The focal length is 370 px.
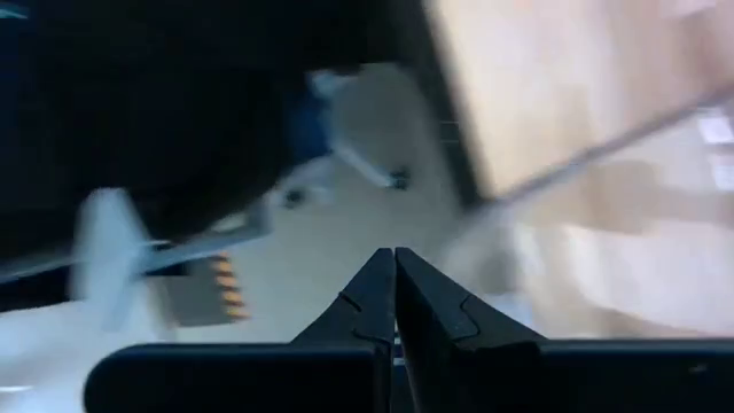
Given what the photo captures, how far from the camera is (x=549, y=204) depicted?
0.633ft

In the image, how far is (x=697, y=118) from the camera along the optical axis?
16.1 cm

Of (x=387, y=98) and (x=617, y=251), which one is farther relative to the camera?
(x=387, y=98)

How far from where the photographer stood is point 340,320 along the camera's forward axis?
6.5 centimetres

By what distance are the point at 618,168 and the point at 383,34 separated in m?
0.142

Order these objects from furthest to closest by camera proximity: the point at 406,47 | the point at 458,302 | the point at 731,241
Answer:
the point at 406,47, the point at 731,241, the point at 458,302

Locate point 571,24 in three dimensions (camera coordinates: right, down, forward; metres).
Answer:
(0.098, -0.085, 0.176)

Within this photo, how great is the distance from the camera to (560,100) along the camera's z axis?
0.183 meters

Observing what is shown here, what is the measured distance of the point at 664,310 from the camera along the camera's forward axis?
0.176 metres

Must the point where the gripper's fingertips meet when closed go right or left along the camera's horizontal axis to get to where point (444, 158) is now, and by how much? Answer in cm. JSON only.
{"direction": "right", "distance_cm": 3.5}

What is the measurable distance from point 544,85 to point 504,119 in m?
0.025

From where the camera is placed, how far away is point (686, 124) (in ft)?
0.536

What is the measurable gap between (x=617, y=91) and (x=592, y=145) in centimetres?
2.6

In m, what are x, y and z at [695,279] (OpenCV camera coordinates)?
(0.151, 0.035, 0.169)

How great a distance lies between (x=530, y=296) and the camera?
0.661ft

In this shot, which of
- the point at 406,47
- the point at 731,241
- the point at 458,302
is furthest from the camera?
the point at 406,47

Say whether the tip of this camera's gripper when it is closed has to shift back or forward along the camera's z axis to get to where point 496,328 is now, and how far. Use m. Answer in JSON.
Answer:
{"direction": "back", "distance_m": 0.047}

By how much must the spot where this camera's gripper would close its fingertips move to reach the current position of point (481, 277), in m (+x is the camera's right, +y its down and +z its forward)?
(0.056, 0.024, 0.105)

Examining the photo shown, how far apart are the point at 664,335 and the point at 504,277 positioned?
0.076 meters

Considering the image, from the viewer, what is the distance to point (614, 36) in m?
0.169

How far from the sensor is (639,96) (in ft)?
0.555

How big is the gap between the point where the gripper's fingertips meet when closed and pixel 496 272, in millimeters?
122

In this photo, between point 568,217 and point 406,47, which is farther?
point 406,47

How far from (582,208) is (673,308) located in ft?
0.200

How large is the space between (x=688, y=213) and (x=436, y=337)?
6.59 inches

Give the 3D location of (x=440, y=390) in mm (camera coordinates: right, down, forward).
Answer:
(13, 33, 66)

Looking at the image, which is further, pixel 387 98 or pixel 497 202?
pixel 387 98
